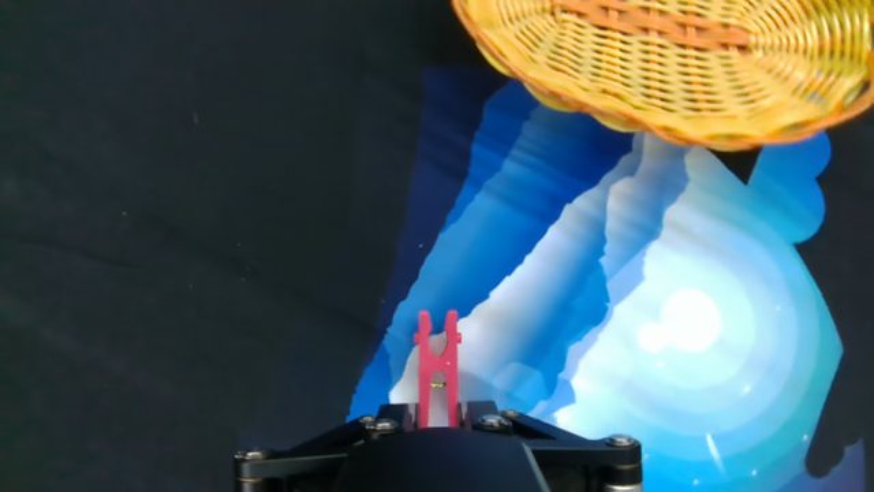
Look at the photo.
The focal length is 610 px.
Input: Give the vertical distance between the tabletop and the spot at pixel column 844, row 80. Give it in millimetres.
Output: Its height is 33 mm.
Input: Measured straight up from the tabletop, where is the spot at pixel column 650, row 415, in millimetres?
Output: It's 0 mm up.
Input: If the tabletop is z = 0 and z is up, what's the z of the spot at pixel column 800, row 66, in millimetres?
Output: It's 17 mm up.
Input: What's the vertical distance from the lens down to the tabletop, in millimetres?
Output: It's 291 mm up.
